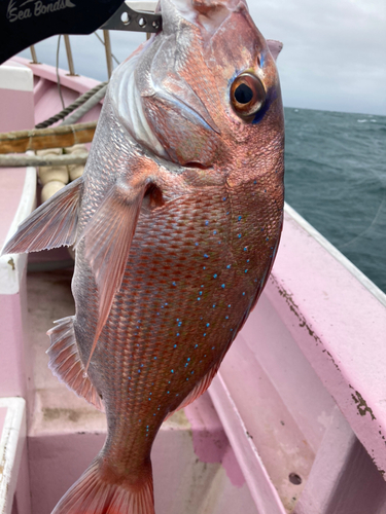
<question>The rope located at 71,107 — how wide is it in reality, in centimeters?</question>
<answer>About 2.1 centimeters</answer>
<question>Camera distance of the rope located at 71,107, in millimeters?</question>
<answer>About 2035 millimeters</answer>
